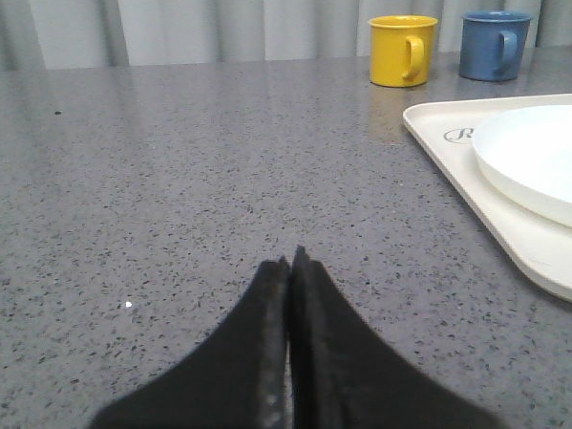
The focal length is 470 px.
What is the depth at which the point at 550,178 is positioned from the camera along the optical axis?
0.312m

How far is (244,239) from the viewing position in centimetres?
26.8

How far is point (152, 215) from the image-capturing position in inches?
11.68

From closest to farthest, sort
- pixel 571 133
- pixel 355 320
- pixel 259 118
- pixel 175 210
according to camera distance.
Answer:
1. pixel 355 320
2. pixel 175 210
3. pixel 571 133
4. pixel 259 118

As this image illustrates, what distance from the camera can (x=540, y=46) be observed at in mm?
708

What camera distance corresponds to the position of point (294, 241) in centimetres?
26.3

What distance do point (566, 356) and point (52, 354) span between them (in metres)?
0.205

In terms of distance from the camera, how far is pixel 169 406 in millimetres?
61

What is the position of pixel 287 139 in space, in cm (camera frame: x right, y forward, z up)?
(0.2, 40.4, 6.6)

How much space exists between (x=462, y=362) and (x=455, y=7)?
2.043ft

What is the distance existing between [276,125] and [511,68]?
0.295 m

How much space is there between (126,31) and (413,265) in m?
0.575

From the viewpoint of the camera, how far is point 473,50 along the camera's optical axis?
1.755ft

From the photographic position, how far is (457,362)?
0.185 meters

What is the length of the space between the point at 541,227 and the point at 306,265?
0.203 m

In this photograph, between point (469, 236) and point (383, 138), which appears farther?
point (383, 138)

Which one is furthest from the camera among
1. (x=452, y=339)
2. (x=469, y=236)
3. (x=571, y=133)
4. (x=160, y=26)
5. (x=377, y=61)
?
(x=160, y=26)

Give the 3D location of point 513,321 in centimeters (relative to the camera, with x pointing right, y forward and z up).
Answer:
(9.7, 20.2, -4.5)

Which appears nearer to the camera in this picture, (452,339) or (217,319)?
(452,339)

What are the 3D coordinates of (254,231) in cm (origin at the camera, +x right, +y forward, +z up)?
(-1.8, 27.4, -1.0)

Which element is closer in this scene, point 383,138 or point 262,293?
point 262,293

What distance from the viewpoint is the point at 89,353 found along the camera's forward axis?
0.654 feet

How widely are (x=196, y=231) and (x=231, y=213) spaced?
0.090 ft
